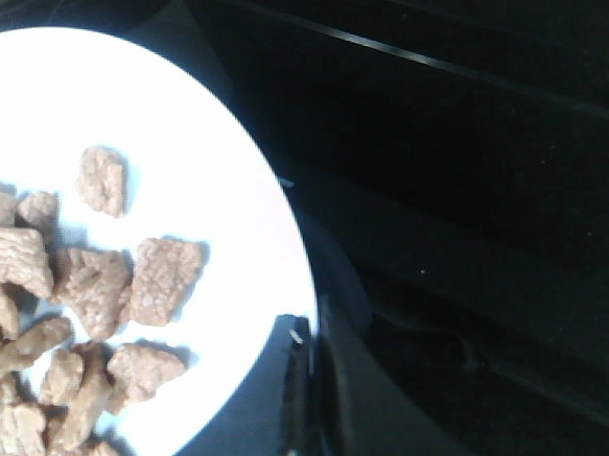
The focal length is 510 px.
- closest between the meat at (86, 285) and the point at (483, 142): The meat at (86, 285).
- estimated 3D distance, the meat at (86, 285) to the plate at (213, 181): 0.056 meters.
- camera range to the plate at (213, 181): 0.144 meters.
